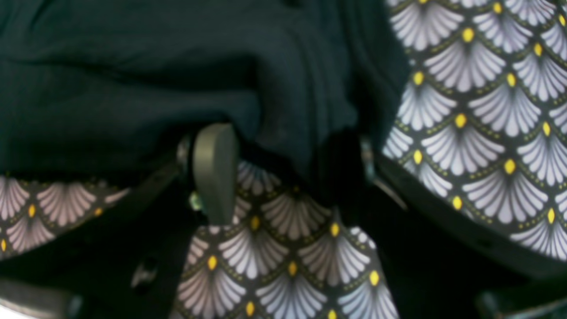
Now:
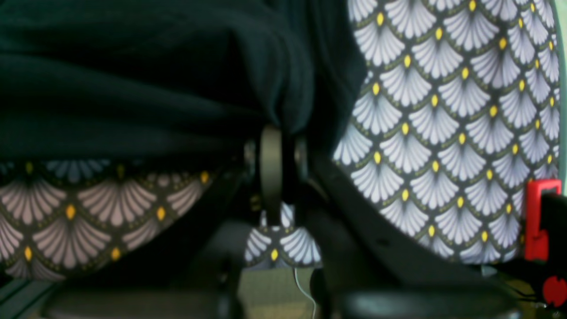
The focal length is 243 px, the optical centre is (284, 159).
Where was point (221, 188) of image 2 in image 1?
on the gripper
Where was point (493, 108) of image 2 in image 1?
out of view
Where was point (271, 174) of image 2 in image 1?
moved
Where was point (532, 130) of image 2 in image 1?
out of view
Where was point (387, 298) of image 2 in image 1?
on the gripper
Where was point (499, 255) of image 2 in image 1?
out of view
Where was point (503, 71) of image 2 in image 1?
out of view
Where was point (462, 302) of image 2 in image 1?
on the gripper
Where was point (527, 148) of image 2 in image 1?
out of view
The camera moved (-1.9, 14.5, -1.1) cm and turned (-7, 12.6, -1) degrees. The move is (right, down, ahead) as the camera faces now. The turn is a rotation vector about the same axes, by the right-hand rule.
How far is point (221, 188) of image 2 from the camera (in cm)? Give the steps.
Same point in image 1: it moves with the camera, so can't triangulate
Estimated depth: about 7.9 cm
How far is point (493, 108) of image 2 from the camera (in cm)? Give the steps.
Same point in image 1: out of view, so can't triangulate
Estimated depth: about 15.1 cm
